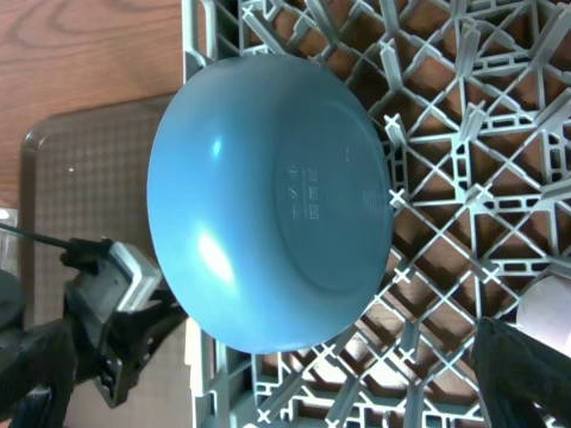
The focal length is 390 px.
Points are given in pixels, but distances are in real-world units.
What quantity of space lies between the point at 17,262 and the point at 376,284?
49.0 centimetres

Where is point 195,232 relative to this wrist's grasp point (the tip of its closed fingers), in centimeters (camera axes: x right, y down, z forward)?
(-4.1, -2.6, 9.0)

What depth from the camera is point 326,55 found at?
36.7 cm

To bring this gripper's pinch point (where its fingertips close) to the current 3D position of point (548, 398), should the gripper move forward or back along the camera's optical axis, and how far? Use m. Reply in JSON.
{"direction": "back", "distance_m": 0.025}

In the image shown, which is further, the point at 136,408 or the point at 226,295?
the point at 136,408

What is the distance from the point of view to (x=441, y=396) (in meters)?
0.333

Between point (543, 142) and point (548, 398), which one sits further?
point (543, 142)

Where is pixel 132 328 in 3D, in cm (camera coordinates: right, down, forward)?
(-12.6, 9.5, 31.5)

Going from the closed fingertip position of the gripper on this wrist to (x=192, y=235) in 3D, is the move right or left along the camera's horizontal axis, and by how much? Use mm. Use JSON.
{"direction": "left", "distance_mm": 43}

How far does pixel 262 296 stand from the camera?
0.194 meters

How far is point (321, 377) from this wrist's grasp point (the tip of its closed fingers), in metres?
0.299

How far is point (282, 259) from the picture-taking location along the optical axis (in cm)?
19.6

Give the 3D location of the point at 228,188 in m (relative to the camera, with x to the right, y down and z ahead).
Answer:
(-0.027, -0.012, 0.184)

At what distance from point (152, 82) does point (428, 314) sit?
38.9cm

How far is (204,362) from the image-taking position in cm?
30.8

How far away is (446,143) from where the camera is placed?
0.329 meters

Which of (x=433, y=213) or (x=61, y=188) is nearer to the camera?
(x=433, y=213)

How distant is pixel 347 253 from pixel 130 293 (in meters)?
0.161

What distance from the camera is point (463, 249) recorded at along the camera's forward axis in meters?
0.321

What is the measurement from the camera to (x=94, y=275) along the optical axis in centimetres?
28.9

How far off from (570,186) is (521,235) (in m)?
0.070

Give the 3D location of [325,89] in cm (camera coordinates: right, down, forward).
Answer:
(2.4, -7.6, 23.7)

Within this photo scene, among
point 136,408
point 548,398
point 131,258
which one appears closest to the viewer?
point 548,398

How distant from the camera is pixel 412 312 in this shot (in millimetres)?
343

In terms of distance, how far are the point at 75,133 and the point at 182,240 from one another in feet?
1.291

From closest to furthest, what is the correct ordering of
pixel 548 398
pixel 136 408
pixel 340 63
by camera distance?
pixel 548 398, pixel 340 63, pixel 136 408

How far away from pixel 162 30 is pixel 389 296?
1.282 ft
